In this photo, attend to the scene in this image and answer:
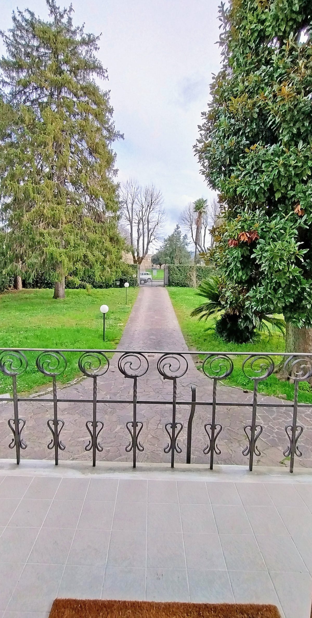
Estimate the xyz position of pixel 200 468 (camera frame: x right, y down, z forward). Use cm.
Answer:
(30, 106, 197)

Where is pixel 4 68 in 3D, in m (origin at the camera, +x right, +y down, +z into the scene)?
(-5.21, -8.26, 10.18)

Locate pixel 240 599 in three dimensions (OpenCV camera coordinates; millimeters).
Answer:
(338, 1157, 1177)

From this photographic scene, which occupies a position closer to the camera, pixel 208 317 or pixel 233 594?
pixel 233 594

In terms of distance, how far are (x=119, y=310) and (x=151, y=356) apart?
4.87 m

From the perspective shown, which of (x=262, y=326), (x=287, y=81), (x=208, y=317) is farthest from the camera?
(x=208, y=317)

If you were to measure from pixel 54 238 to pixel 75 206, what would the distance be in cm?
163

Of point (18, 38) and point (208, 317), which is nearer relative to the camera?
point (208, 317)

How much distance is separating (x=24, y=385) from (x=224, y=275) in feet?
9.99

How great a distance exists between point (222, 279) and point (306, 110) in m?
2.38

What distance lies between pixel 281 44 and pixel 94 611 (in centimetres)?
461

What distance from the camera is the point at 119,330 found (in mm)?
7090

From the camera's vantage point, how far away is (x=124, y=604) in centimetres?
116

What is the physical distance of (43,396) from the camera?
146 inches

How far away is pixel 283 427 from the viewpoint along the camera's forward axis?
3.06 metres

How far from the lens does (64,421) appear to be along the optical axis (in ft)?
10.2

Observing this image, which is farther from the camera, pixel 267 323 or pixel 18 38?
pixel 18 38

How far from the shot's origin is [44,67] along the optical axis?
10.3 meters

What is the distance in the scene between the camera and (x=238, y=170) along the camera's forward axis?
3.41 metres

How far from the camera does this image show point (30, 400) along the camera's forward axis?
187 cm

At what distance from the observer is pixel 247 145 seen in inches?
132

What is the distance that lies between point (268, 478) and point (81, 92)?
13.1 metres

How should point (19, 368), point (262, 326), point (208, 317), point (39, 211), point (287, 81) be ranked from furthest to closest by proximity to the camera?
point (39, 211), point (208, 317), point (262, 326), point (287, 81), point (19, 368)
